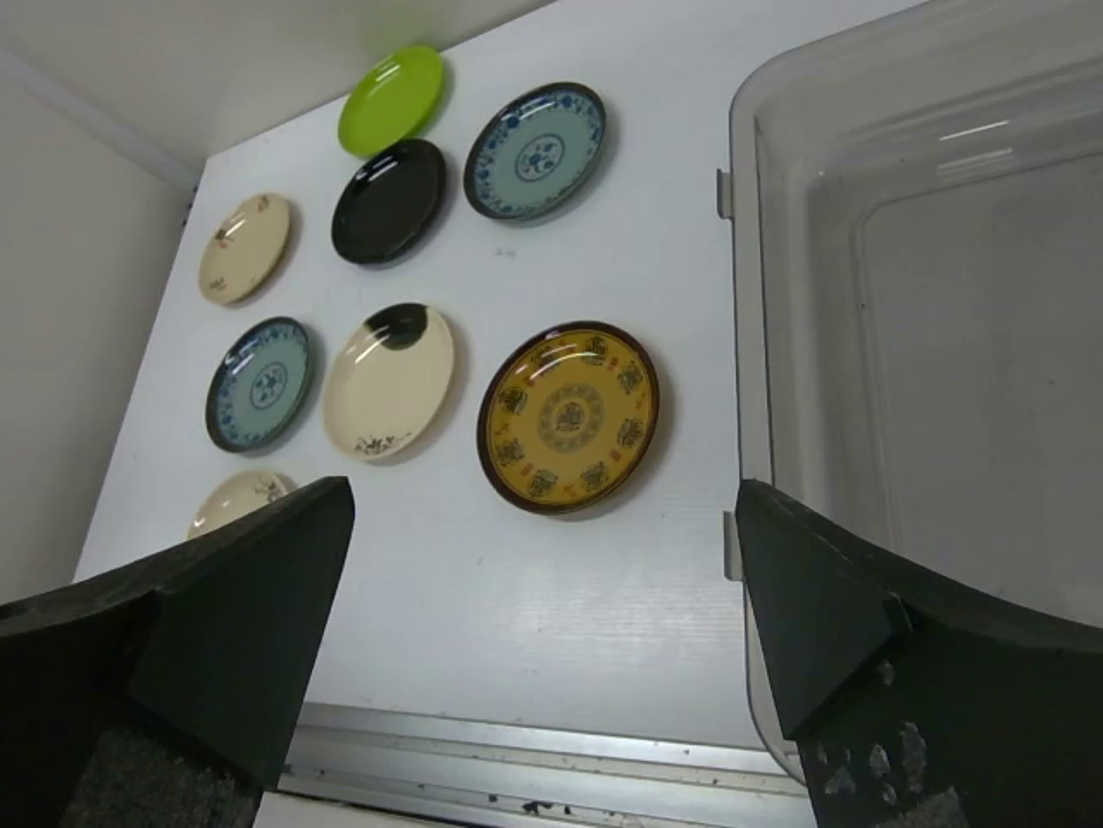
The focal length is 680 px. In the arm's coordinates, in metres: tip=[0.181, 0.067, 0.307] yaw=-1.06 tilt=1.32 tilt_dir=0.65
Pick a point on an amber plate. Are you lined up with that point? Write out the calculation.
Amber plate: pixel (569, 414)
Going straight down, the gripper lands at: (808, 628)
Gap right in the picture ~ -0.153 m
Gap up in the picture ~ 0.161 m
Picture right, in the arm's axes = (cos(yaw), sin(yaw)) = (cos(-1.06), sin(-1.06)) = (0.489, -0.872)
Picture up, in the arm's axes = (-sin(yaw), cos(yaw)) = (0.872, 0.489)
Move = gap right * picture right + gap up * picture up = -0.153 * (0.489, -0.872) + 0.161 * (0.872, 0.489) = (0.066, 0.212) m
Goal = tip + move = (0.181, 0.067) + (0.066, 0.212) = (0.247, 0.279) m
Distance to move = sqrt(0.066**2 + 0.212**2) = 0.222 m
Lined up (within 0.02 m)? 0.222 >= 0.02, so no
